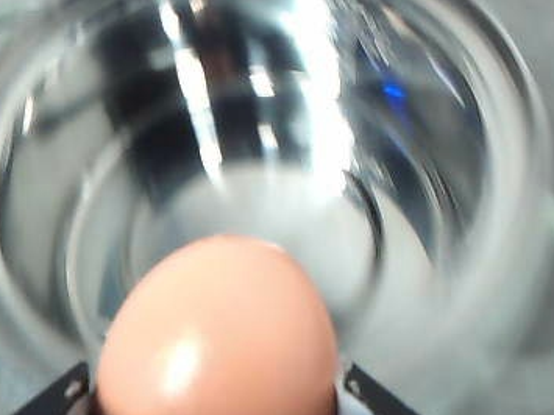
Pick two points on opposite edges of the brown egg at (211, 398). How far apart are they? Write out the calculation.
Real size ≈ 4.0 cm
Endpoints: (97, 391), (334, 406)
Size in the image = √((334 - 97)² + (406 - 391)²) = 237 px
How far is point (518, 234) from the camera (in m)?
0.242
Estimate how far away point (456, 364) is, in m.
0.234
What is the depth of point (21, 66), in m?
0.324
